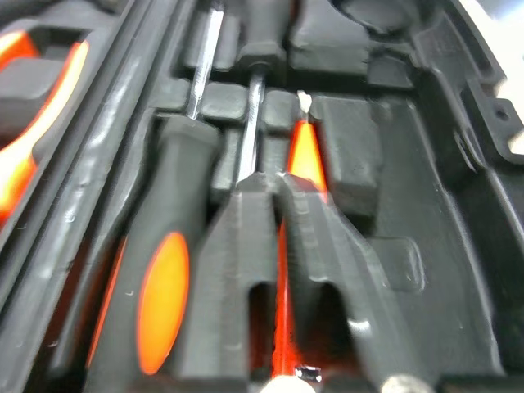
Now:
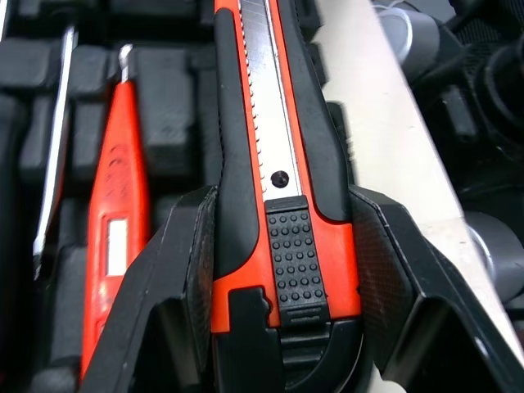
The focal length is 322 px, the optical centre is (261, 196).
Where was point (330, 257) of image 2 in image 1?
out of view
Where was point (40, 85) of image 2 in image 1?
[239, 118]
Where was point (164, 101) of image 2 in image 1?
[350, 142]
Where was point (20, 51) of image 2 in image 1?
[222, 90]
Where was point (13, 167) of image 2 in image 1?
[207, 187]
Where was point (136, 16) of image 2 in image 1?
[316, 72]
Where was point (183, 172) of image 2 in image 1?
[367, 215]
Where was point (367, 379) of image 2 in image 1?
out of view
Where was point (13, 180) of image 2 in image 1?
[206, 198]
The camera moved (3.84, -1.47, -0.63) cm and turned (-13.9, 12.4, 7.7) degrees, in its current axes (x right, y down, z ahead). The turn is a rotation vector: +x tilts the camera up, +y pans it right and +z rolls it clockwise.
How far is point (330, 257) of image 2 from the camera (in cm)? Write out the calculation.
In image 1: out of view, so can't triangulate
Estimated depth ≈ 8.0 cm
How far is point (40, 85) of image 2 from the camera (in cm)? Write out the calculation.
In image 1: (239, 118)
Lens distortion: small
Corrected for the turn = (239, 118) rotated by (13.9, -12.4, -7.7) degrees = (143, 32)
Shift in x = 143 − 40 = 103 px
Pixels from centre = 143 − 261 = -118 px
Depth = (focal length × move right − pixels from centre × move ahead) / shift = (322 × 3.84 − (-118) × (-0.63)) / 103 = (1236.48 − 74.34) / 103 = 1162.14 / 103 = 11.3 cm
